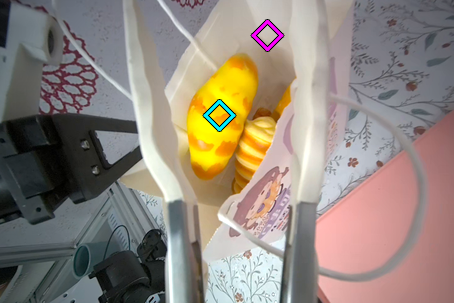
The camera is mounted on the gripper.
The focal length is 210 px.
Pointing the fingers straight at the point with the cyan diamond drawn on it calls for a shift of 0.019 m to the left and 0.037 m up.
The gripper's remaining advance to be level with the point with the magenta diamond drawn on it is 0.187 m.
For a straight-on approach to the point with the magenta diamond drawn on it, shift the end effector 0.031 m to the right and 0.105 m up.
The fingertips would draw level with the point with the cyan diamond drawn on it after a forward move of 0.147 m.
